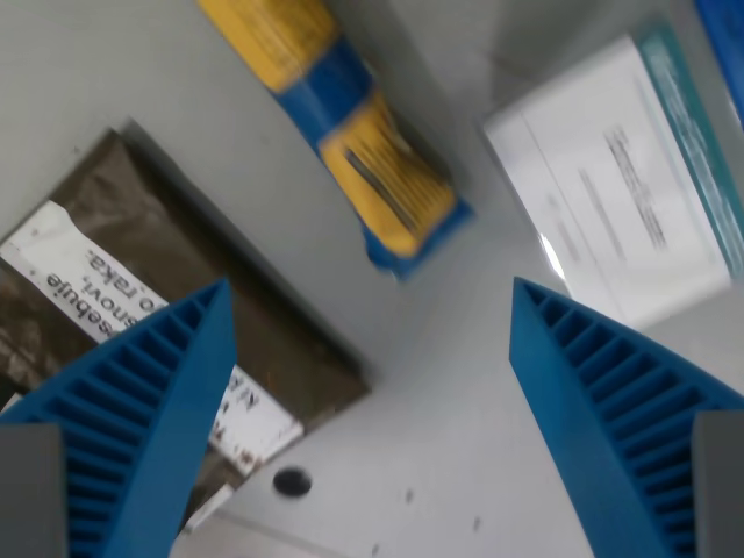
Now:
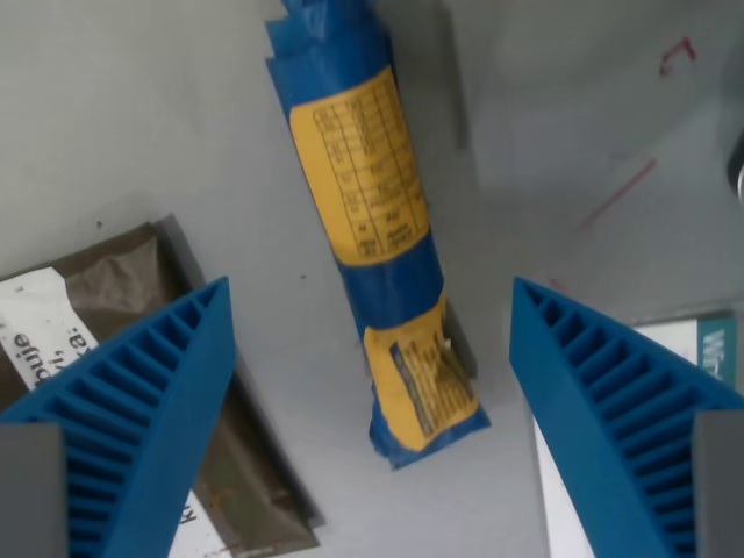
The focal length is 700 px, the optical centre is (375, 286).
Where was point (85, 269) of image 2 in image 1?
[77, 193]
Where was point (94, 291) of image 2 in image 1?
[91, 210]
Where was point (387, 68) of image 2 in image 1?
out of view
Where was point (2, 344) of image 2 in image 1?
[39, 288]
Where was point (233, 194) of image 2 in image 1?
[173, 79]
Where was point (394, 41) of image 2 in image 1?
out of view
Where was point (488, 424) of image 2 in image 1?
[473, 213]
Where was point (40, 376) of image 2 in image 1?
[80, 308]
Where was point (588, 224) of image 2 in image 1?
out of view
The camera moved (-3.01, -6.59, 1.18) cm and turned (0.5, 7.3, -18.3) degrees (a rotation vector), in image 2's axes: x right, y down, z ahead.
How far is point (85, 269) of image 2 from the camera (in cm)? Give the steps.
Same point in image 1: (77, 193)
Lens distortion: small
Corrected for the turn = (77, 193) rotated by (-0.5, -7.3, 18.3) degrees = (15, 85)
Parallax in y = 85 − 269 = -184 px
Pixels from centre = 85 − 286 = -201 px
Depth = (focal length × move down − pixels from centre × move ahead) / parallax = (700 × (-6.59) − (-201) × 1.18) / (-184) = (-4613 − (-237.18)) / (-184) = -4375.82 / (-184) = 23.8 cm
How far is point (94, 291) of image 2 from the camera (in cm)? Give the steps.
Same point in image 1: (91, 210)
Lens distortion: small
Corrected for the turn = (91, 210) rotated by (-0.5, -7.3, 18.3) degrees = (24, 107)
Parallax in y = 107 − 291 = -184 px
Pixels from centre = 107 − 286 = -179 px
Depth = (focal length × move down − pixels from centre × move ahead) / parallax = (700 × (-6.59) − (-179) × 1.18) / (-184) = (-4613 − (-211.22)) / (-184) = -4401.78 / (-184) = 23.9 cm
